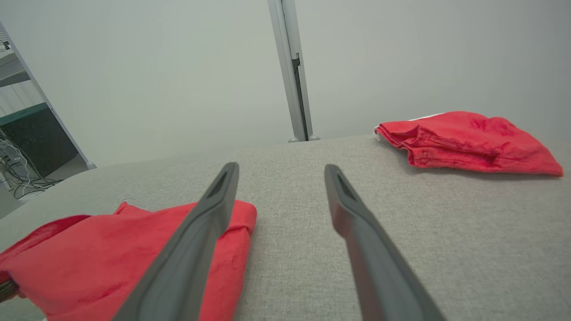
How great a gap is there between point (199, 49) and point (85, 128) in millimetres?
667

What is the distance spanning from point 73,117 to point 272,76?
879mm

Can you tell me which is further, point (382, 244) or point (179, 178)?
point (179, 178)

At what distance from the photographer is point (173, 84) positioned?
2.412 ft

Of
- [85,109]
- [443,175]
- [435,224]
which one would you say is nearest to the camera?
[435,224]

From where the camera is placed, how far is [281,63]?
64.5 centimetres

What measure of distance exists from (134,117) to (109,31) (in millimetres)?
295

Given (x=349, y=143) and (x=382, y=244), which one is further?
(x=349, y=143)

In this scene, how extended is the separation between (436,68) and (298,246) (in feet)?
2.08

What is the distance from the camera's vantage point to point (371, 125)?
693 mm

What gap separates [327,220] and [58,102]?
3.921ft

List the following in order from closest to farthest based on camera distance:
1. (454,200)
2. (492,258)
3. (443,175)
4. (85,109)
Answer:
(492,258), (454,200), (443,175), (85,109)

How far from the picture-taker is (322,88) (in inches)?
25.99

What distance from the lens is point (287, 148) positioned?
42.7cm

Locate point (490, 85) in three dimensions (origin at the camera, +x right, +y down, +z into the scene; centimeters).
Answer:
(56.7, -19.5, 57.5)

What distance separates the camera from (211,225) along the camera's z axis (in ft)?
0.25

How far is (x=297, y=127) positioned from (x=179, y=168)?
0.42m

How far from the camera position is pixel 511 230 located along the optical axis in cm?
18.6

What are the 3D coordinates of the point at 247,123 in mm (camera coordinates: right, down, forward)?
(-128, -118, 761)

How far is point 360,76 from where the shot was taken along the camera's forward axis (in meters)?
0.63

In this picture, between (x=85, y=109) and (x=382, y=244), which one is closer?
(x=382, y=244)

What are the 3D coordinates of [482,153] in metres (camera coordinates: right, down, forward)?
(0.231, -0.004, 0.245)

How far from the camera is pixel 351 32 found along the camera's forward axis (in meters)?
0.57
